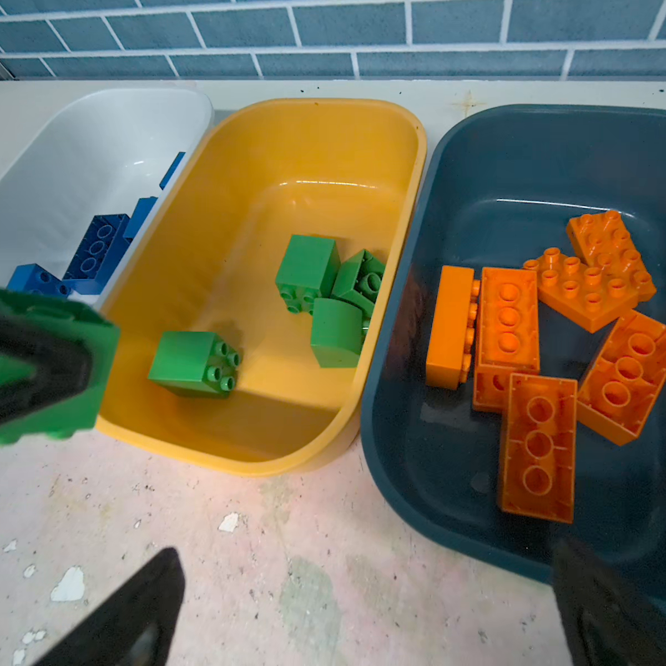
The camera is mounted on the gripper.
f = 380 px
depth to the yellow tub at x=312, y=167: 312 mm.
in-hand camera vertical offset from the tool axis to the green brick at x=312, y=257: 25 mm up.
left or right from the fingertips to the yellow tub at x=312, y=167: Left.
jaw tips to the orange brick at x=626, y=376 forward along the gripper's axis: 113 mm.
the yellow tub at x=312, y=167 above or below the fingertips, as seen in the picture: Above.
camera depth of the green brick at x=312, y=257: 249 mm.
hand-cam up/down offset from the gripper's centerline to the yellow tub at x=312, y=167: 72 mm up.
